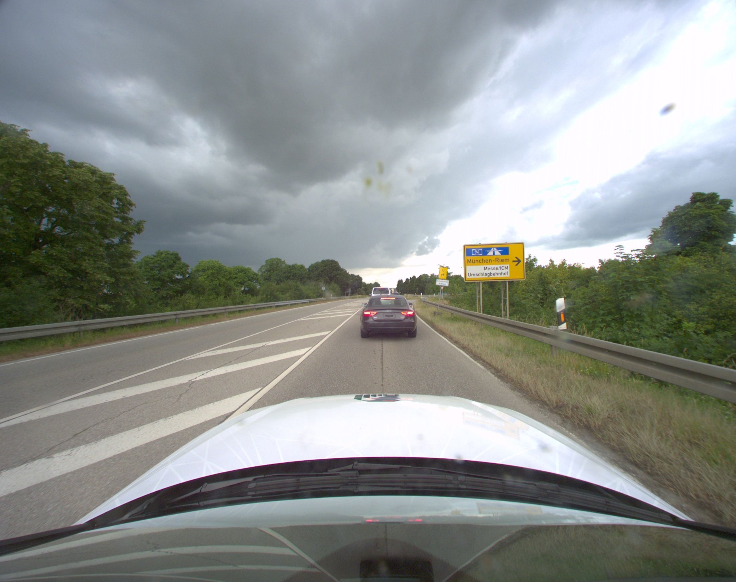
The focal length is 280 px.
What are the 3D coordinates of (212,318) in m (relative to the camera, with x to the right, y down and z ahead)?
(-9.12, 1.62, 15.65)

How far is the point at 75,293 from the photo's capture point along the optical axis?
458 inches

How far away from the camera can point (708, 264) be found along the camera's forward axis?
1344 centimetres

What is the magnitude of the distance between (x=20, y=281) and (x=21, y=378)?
8.91m

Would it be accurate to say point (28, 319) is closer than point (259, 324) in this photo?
Yes

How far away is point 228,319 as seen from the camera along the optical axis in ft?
52.2

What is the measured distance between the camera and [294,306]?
29.5m

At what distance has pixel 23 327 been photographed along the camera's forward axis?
342 inches

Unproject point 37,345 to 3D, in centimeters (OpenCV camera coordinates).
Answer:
(-948, 155, 777)

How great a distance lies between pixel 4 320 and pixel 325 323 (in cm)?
1021

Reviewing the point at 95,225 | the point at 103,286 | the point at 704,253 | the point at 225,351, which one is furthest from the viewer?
the point at 704,253

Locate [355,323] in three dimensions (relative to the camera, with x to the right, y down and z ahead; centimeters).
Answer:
(-83, 162, 1323)

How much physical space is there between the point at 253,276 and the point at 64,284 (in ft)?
193

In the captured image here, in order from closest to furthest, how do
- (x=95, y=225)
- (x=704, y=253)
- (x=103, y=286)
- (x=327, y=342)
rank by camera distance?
(x=327, y=342) < (x=103, y=286) < (x=95, y=225) < (x=704, y=253)

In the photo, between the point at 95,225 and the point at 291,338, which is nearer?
the point at 291,338

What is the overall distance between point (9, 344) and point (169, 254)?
43.6 metres

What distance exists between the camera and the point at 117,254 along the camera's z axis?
15.9 metres

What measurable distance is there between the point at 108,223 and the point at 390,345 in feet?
48.7

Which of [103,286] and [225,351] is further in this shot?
[103,286]

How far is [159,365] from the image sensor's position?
5.86 m

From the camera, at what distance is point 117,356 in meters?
6.78

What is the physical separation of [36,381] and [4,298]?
6.43 m

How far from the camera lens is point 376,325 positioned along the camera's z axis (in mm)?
8072
